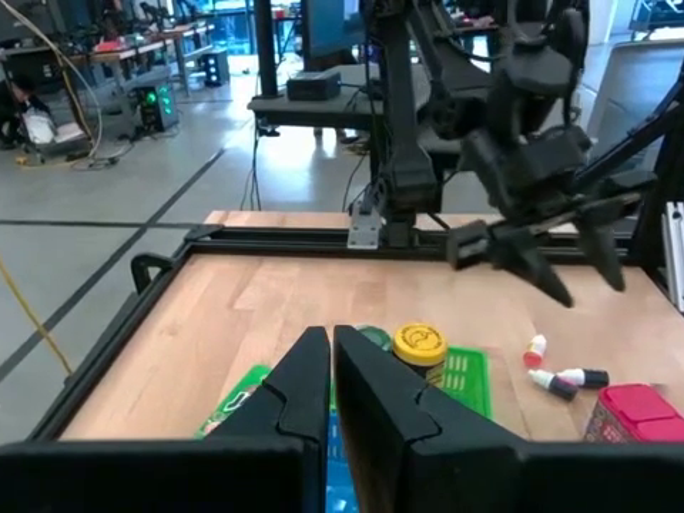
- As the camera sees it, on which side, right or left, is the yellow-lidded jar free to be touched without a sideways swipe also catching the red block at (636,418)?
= left
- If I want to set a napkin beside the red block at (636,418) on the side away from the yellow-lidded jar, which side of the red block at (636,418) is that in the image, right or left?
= right
